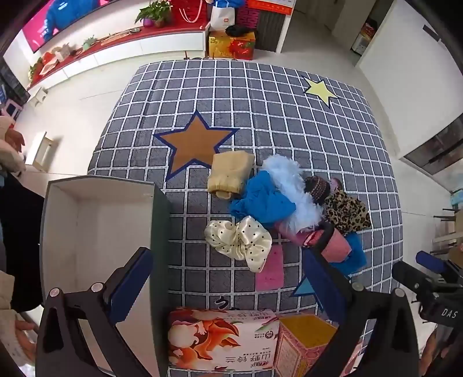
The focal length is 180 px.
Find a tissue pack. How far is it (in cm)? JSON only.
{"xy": [221, 339], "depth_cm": 17.4}
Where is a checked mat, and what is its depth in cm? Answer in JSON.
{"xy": [260, 116], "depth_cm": 33.9}
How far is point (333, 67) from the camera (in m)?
1.305
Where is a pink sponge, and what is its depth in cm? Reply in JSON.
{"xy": [270, 268], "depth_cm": 24.5}
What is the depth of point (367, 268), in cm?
26.6
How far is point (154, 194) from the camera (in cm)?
19.5
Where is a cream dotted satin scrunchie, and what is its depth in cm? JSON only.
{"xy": [239, 238], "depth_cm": 22.6}
